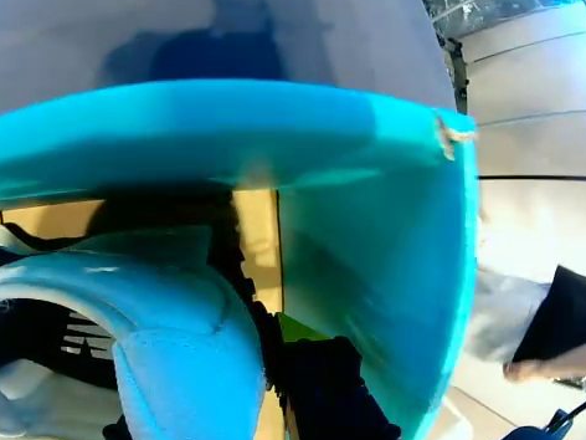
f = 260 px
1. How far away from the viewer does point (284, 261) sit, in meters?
approximately 0.174 metres
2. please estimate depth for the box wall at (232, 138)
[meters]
approximately 0.037 metres
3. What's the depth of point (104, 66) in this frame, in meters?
approximately 0.127 metres
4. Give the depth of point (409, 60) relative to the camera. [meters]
approximately 0.220 metres
